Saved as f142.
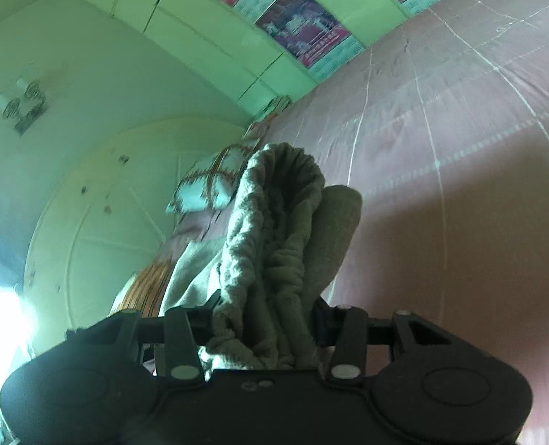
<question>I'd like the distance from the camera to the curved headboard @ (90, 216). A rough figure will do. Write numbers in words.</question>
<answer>forty-one inches</answer>
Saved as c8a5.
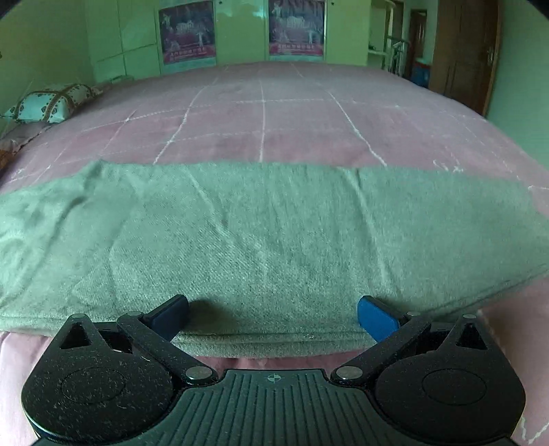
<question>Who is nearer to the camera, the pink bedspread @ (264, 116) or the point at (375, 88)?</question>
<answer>the pink bedspread @ (264, 116)</answer>
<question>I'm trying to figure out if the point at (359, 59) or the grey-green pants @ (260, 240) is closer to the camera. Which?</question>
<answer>the grey-green pants @ (260, 240)</answer>
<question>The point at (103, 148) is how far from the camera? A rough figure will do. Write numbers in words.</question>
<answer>fourteen inches</answer>
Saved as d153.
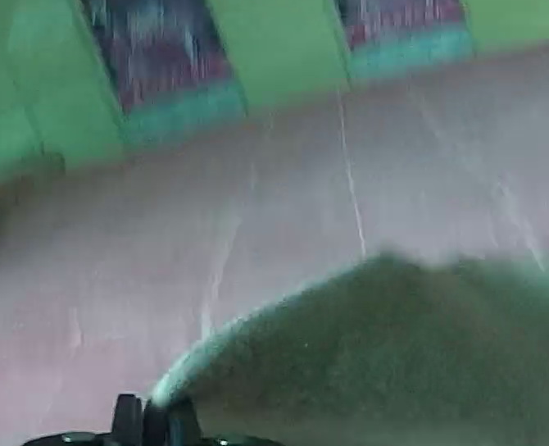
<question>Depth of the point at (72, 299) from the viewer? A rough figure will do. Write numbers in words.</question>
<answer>twenty-seven inches</answer>
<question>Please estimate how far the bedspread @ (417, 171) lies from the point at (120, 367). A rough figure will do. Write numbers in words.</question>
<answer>seventeen inches</answer>
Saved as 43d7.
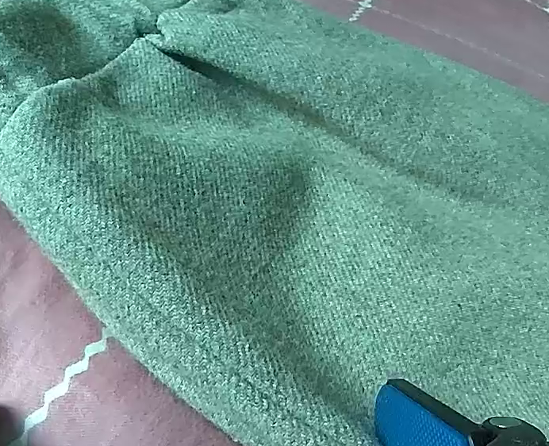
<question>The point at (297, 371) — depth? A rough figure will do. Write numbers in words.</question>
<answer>six inches</answer>
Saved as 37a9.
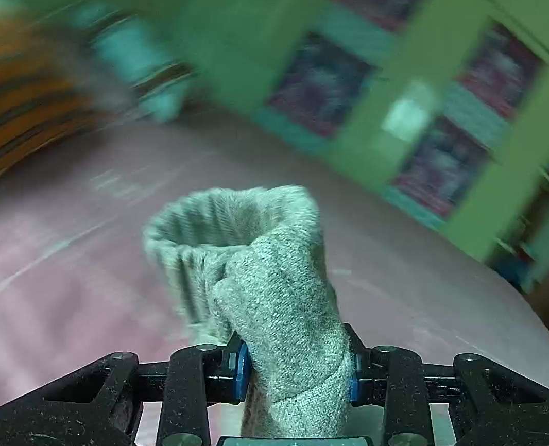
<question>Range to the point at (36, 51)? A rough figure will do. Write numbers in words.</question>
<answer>fourteen inches</answer>
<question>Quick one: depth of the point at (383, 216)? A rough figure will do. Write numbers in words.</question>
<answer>forty-three inches</answer>
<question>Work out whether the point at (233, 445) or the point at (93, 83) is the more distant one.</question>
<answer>the point at (93, 83)</answer>
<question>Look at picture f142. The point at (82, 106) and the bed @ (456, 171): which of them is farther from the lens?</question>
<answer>the point at (82, 106)</answer>
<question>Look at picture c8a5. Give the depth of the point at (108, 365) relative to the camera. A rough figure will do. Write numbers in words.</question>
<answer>two inches</answer>
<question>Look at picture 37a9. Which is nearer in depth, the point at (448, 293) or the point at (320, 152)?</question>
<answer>the point at (448, 293)</answer>
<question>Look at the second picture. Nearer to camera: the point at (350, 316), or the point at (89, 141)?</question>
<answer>the point at (350, 316)</answer>
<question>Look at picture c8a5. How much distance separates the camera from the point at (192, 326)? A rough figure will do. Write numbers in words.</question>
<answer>five inches</answer>
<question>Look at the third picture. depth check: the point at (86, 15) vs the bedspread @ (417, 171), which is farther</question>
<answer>the point at (86, 15)</answer>
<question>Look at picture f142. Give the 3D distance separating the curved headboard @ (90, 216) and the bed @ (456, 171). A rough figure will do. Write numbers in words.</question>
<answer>fifty-two inches</answer>
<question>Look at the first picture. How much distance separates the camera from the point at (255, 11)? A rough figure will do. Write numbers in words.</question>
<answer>fifty inches</answer>
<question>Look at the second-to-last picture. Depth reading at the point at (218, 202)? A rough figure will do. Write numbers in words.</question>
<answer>seven inches</answer>
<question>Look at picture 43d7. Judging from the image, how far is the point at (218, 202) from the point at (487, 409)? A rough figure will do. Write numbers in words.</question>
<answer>four inches</answer>
